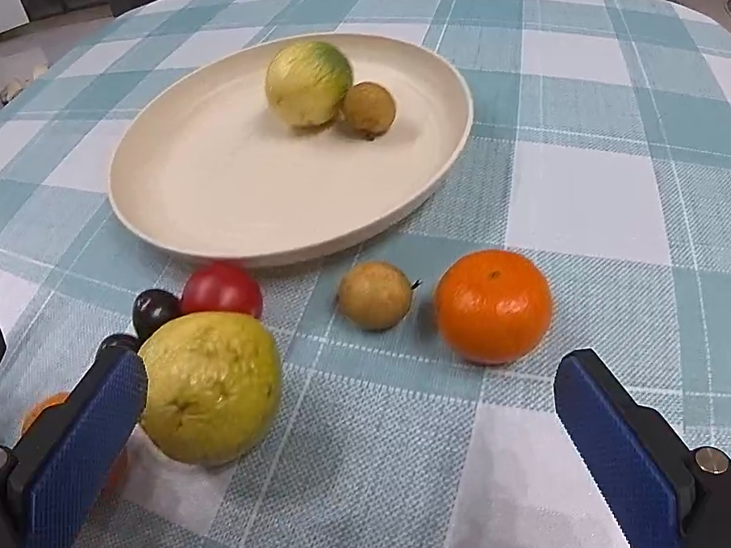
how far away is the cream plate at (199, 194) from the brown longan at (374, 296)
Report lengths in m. ~0.138 meters
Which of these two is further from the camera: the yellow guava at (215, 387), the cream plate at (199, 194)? The cream plate, by depth.
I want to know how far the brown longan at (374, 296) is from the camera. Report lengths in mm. Somewhere near 187 millimeters.
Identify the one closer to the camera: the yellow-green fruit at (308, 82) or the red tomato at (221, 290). The red tomato is closer.
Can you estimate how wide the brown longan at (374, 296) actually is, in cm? Somewhere near 2.9 centimeters.
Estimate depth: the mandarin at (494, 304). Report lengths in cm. About 16.3 centimeters.
